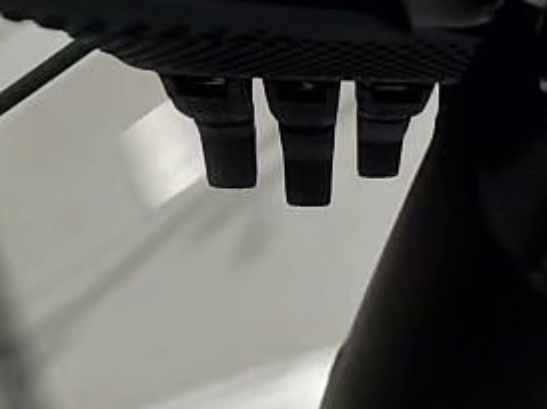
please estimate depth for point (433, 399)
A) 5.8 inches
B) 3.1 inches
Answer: B
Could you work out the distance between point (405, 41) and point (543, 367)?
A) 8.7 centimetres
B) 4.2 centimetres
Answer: B
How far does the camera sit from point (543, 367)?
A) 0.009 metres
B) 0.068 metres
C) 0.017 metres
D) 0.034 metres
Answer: B
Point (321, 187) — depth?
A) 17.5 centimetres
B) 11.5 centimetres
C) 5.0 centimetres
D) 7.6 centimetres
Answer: A
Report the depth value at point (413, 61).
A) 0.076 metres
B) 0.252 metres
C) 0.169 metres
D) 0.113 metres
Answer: A
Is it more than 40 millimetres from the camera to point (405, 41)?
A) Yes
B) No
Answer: A
